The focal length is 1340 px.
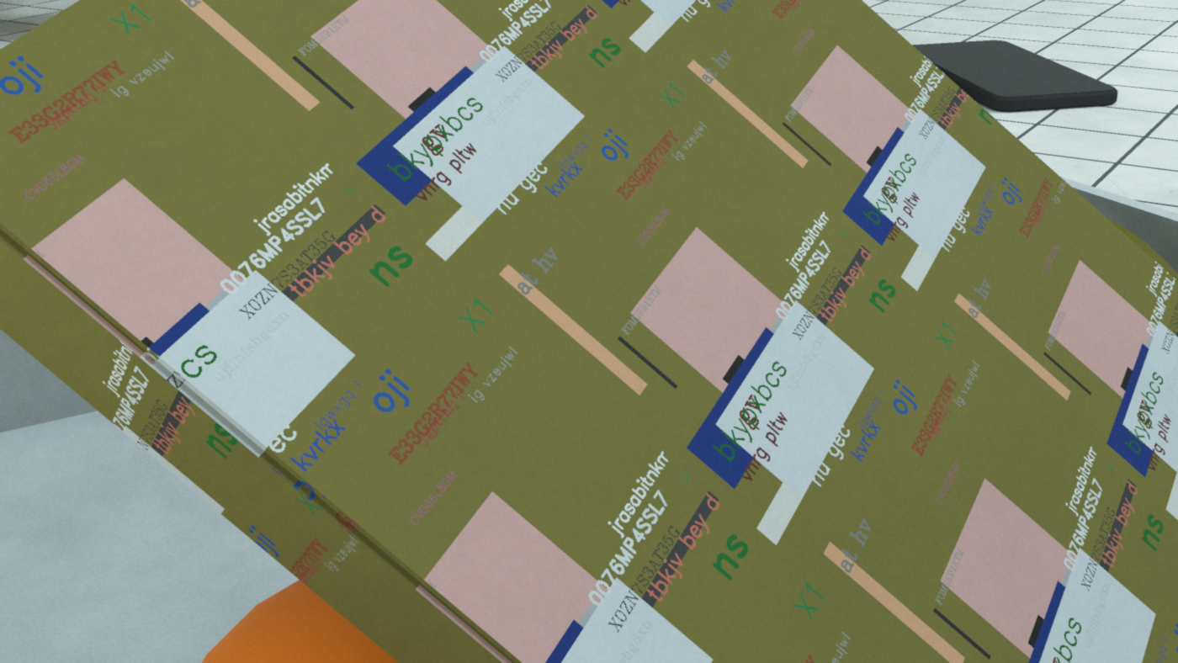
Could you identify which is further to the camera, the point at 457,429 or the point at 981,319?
the point at 981,319

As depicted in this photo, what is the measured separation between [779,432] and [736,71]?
2.40 inches

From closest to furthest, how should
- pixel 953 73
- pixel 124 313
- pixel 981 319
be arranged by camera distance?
pixel 124 313 → pixel 981 319 → pixel 953 73

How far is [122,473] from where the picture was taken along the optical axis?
0.36m

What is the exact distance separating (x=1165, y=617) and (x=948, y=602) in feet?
0.13

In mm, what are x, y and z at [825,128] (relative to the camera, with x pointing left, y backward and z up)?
(-37, -209, 32)

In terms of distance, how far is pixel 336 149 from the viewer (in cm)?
16.4

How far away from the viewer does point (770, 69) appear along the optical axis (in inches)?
8.24

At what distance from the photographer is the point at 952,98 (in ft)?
0.75

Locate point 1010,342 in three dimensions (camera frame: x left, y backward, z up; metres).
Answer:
(-0.065, -0.205, -0.002)

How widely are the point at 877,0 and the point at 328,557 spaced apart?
0.96m

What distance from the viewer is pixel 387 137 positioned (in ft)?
0.55

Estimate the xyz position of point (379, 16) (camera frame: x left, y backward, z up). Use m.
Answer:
(0.028, -0.177, 0.042)

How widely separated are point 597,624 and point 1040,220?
0.381 feet

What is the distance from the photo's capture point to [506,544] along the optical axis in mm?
149

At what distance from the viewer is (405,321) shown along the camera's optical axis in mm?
157

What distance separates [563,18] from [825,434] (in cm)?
7.0

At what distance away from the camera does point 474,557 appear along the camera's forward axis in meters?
0.15

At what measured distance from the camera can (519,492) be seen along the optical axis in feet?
0.50

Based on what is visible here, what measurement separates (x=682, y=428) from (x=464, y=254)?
0.04 metres

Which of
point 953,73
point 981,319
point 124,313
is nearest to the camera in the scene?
point 124,313

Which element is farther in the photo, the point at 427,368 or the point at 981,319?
the point at 981,319
